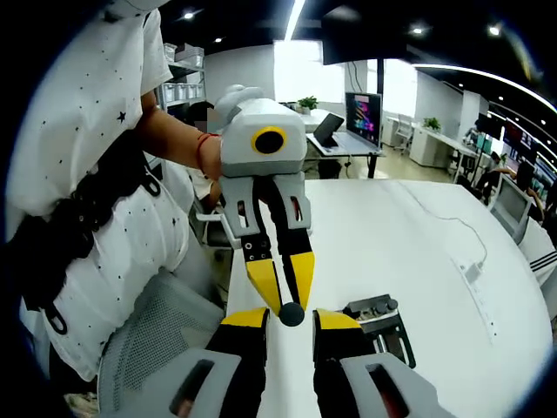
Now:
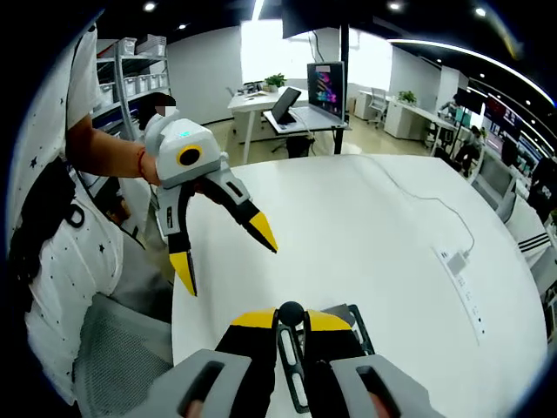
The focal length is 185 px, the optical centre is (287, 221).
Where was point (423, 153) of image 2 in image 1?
[446, 180]
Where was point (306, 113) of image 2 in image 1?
[346, 139]
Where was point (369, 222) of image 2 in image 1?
[400, 235]
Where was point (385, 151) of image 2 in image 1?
[411, 177]
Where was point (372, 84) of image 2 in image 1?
[398, 111]
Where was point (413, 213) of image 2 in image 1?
[436, 231]
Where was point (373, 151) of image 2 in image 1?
[400, 176]
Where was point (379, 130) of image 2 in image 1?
[405, 157]
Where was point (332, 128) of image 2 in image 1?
[369, 154]
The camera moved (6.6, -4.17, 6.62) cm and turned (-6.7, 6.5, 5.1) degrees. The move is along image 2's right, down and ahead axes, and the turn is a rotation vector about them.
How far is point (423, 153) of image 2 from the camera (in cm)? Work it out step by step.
Same point in image 1: (446, 180)
Lens distortion: too large to triangulate
Estimated depth ≈ 254.7 cm
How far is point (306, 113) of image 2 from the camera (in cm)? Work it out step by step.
Same point in image 1: (346, 139)
Lens distortion: too large to triangulate
Estimated depth ≈ 70.6 cm
